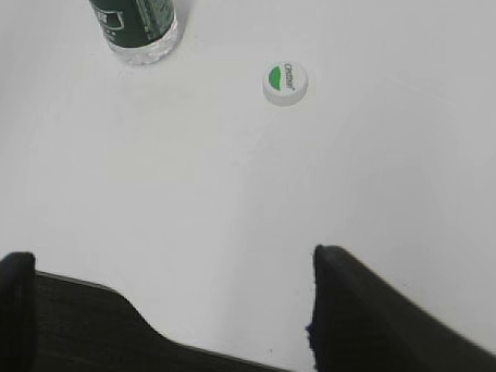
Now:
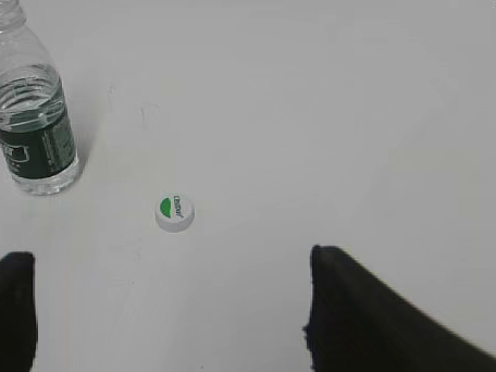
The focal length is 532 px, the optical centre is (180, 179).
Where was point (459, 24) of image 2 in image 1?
out of view
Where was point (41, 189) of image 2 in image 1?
[139, 59]
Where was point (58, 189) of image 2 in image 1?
[157, 58]
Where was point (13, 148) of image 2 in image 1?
[107, 14]
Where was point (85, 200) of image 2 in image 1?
[186, 70]
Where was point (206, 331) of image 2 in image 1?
[316, 217]
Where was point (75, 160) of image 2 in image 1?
[174, 23]
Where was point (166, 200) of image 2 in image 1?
[276, 69]
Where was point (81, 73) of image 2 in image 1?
out of view
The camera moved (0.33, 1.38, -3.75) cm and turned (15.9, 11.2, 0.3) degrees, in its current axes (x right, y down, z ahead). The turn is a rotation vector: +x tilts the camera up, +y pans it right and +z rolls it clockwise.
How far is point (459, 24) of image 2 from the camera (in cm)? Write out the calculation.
In image 1: out of view, so can't triangulate
Depth by eye ≈ 61.4 cm
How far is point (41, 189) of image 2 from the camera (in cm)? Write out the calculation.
In image 1: (139, 59)
Lens distortion: small
With the camera's turn undone = (139, 59) rotated by (-15.9, -11.2, -0.3) degrees = (33, 208)
Disparity in y = 208 - 189 = 19 px
Pixels from centre = 208 - 179 = 29 px
Depth = (focal length × move down - pixels from centre × move ahead) / disparity = (532 × 1.38 - 29 × (-3.75)) / 19 = (734.16 - (-108.75)) / 19 = 842.91 / 19 = 44.4 cm
